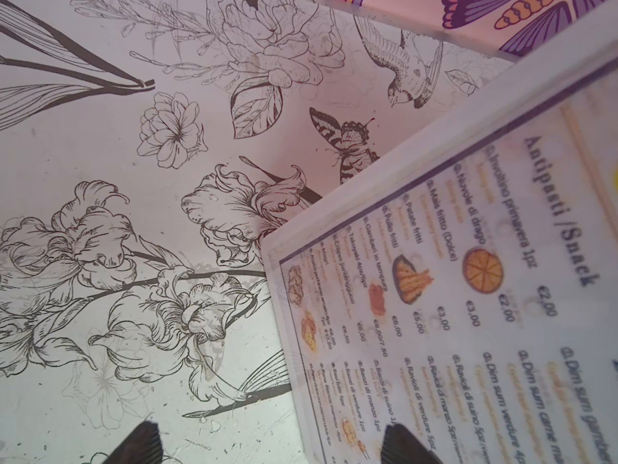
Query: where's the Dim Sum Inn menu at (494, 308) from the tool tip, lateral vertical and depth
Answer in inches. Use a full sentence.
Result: Measured from the fingertips in the gripper frame, the Dim Sum Inn menu at (494, 308) lies 3.3 inches right, 0.7 inches up and 1.5 inches forward.
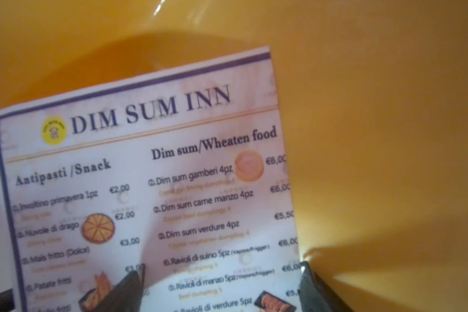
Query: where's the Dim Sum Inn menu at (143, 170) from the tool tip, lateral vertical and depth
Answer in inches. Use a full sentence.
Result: Measured from the fingertips in the gripper frame, the Dim Sum Inn menu at (143, 170) lies 1.5 inches left, 1.8 inches up and 0.9 inches forward.
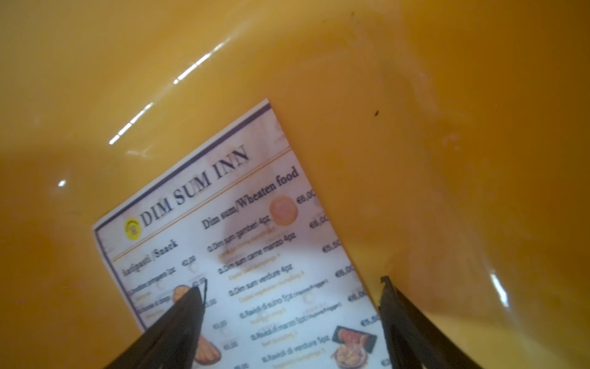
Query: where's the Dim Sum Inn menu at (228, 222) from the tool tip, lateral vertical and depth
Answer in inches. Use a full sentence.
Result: Measured from the fingertips in the gripper frame, the Dim Sum Inn menu at (228, 222) lies 1.3 inches left, 0.9 inches up and 0.9 inches forward.
